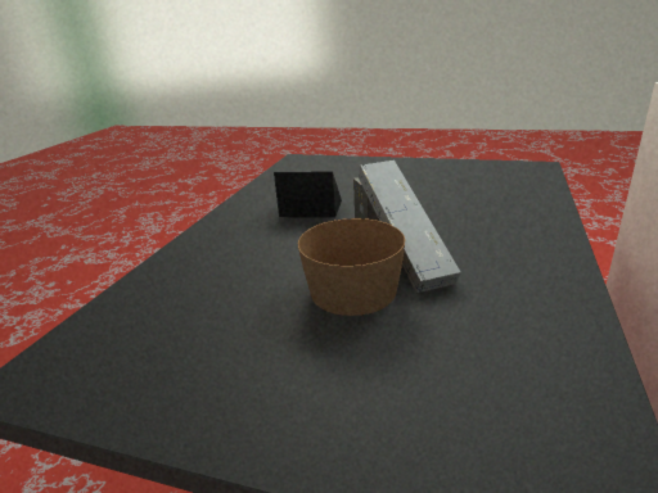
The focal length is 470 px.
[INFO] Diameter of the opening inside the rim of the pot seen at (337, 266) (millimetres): 145
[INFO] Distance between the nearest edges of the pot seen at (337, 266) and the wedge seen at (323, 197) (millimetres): 200
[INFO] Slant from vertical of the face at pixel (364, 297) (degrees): 9
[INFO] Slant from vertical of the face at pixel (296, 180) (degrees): 0
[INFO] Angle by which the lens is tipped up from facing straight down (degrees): 63
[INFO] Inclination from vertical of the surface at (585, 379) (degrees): 90
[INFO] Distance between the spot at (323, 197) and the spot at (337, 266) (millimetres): 350
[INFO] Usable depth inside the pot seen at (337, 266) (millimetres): 78
